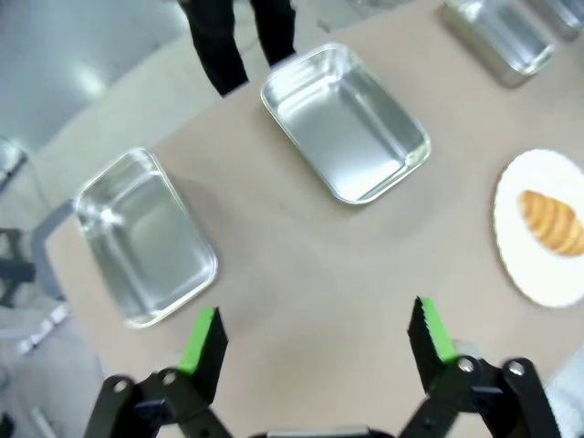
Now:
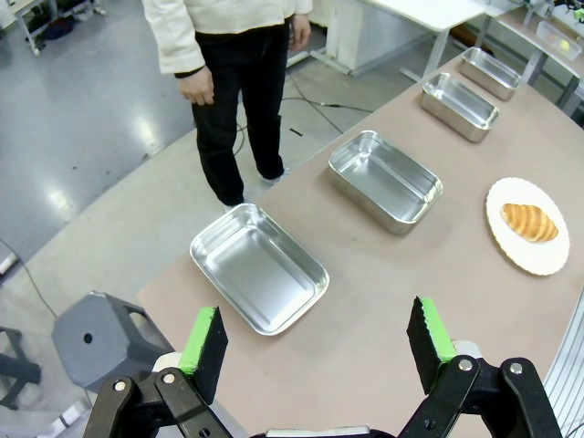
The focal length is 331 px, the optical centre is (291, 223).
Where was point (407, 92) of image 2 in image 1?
[426, 1]
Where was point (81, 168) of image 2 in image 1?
[90, 60]
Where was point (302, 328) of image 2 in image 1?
[193, 313]
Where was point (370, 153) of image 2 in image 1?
[341, 78]
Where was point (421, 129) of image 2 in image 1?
[434, 52]
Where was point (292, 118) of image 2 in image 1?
[320, 12]
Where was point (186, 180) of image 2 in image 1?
[193, 73]
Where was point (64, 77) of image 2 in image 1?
out of view
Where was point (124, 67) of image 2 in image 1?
out of view
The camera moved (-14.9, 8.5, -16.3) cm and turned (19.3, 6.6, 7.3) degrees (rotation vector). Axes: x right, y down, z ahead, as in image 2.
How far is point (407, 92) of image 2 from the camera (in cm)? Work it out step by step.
Same point in image 1: (426, 1)
Lens distortion: too large to triangulate
Estimated depth ≈ 73.7 cm
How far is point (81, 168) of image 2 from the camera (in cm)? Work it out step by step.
Same point in image 1: (90, 60)
Lens distortion: too large to triangulate
Estimated depth ≈ 176.4 cm
